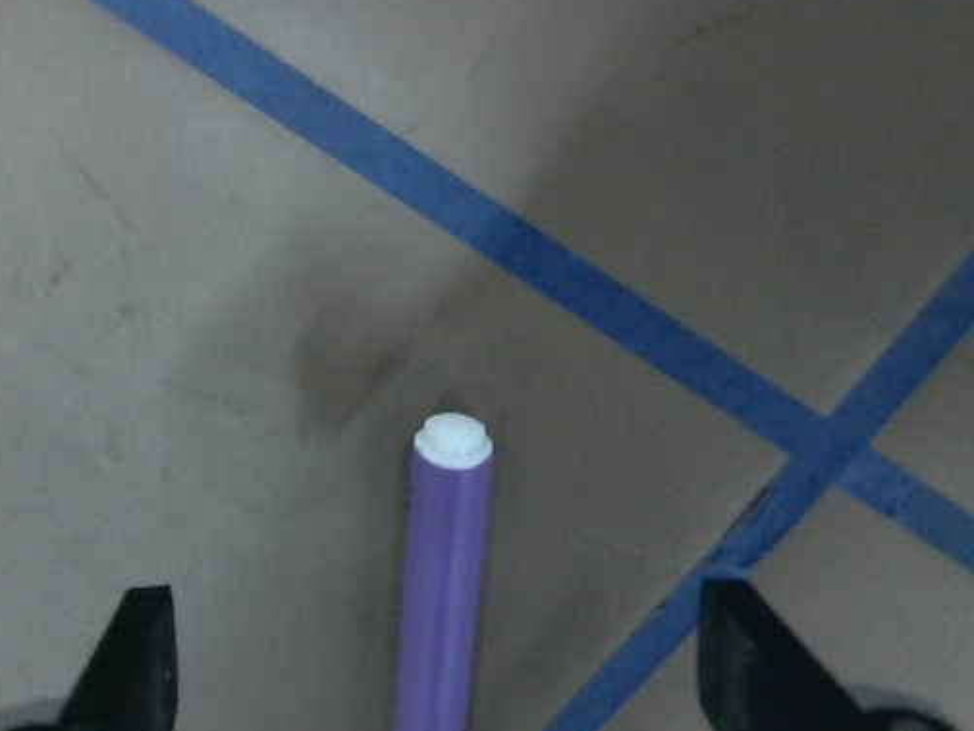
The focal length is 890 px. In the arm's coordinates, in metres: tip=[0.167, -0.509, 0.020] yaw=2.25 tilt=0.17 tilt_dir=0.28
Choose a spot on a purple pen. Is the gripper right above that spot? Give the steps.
Purple pen: pixel (454, 450)
Where the gripper would land: (431, 546)
Gap right in the picture ≈ 0.004 m
Gap up in the picture ≈ 0.021 m
Picture right, in the arm's axes = (cos(yaw), sin(yaw)) = (cos(2.25), sin(2.25)) = (-0.628, 0.778)
Picture up, in the arm's axes = (-sin(yaw), cos(yaw)) = (-0.778, -0.628)
Move = gap right * picture right + gap up * picture up = 0.004 * (-0.628, 0.778) + 0.021 * (-0.778, -0.628) = (-0.019, -0.010) m
New position = tip + move = (0.167, -0.509) + (-0.019, -0.010) = (0.148, -0.519) m
Length of the move = sqrt((-0.019)^2 + (-0.010)^2) = 0.021 m
Lined up (within 0.02 m)? 0.021 >= 0.02, so no
